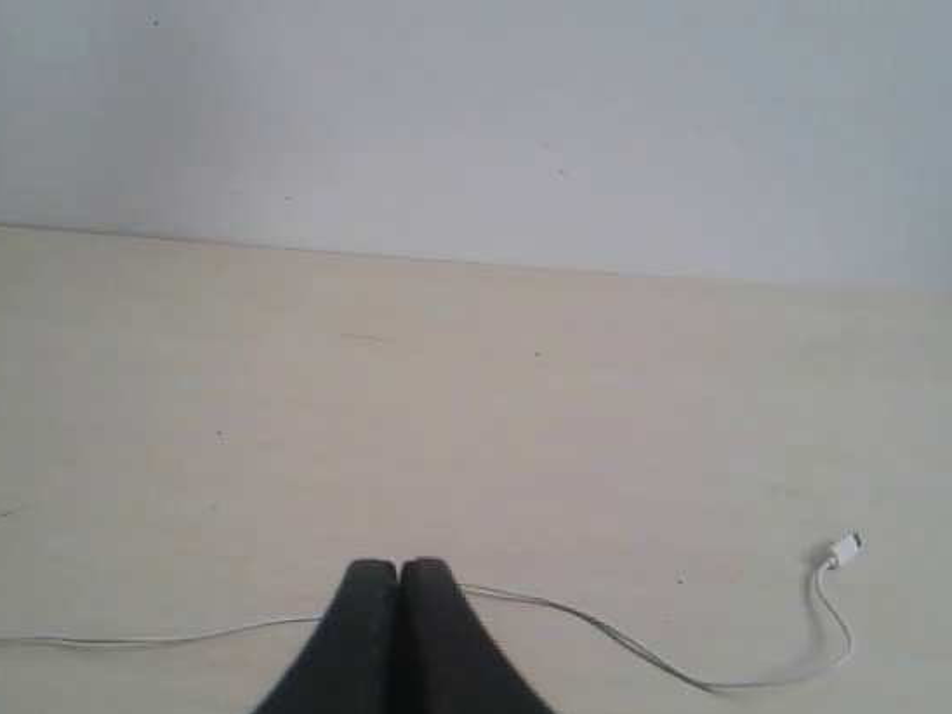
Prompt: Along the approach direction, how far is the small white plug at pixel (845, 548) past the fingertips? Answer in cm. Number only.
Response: 27.4

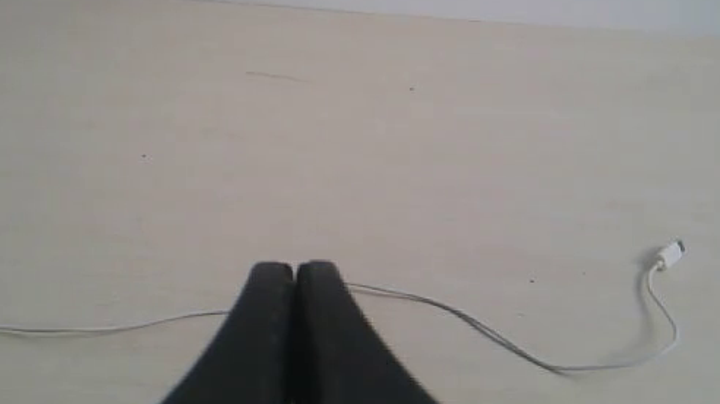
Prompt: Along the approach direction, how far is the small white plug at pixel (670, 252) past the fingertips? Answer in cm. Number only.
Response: 27.4

